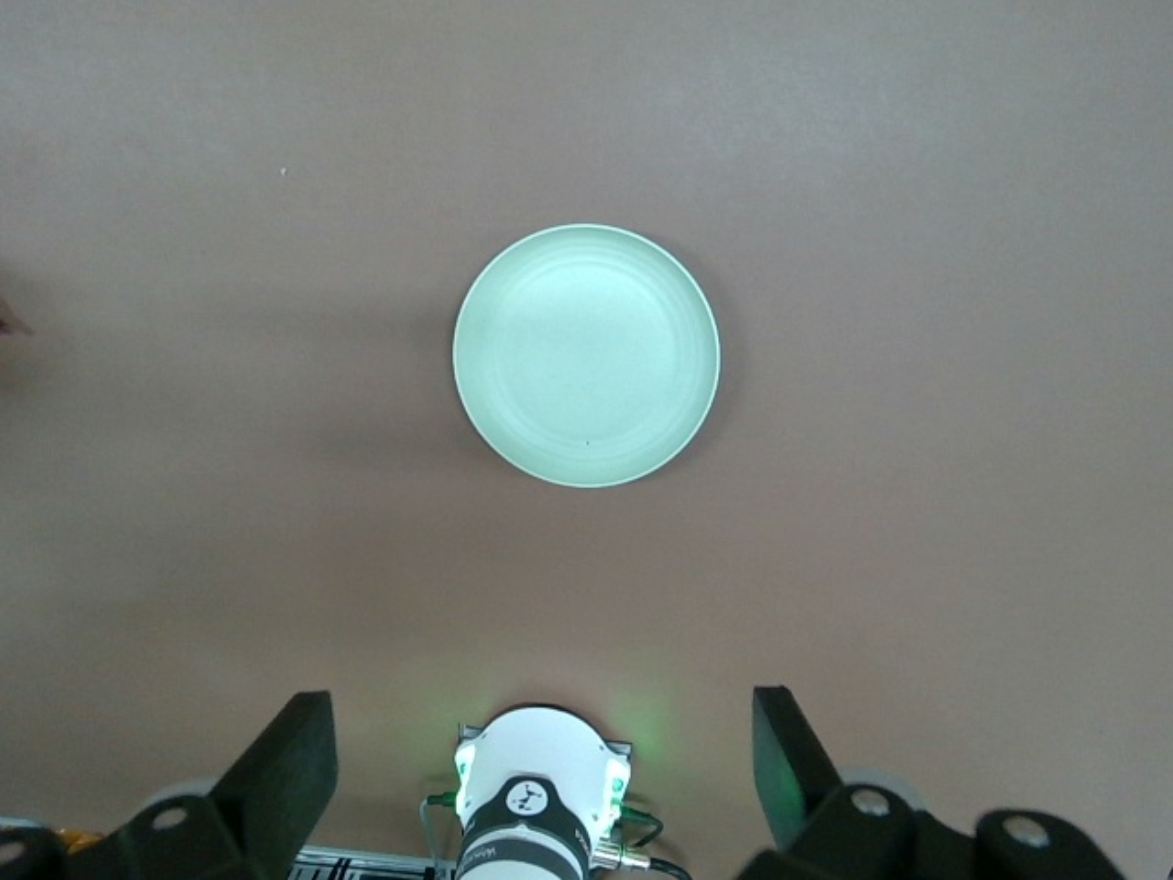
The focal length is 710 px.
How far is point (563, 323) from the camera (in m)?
0.61
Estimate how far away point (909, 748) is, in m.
0.72
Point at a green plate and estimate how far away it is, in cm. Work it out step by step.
Pixel: (583, 349)
Edges: (453, 356), (719, 356)
Apparent span = 719 - 453 = 266 px
Physical span ≈ 22.5 cm
Distance = focal length · physical span / apparent span = 710 · 22.5 / 266 = 60.1 cm
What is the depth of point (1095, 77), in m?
0.52
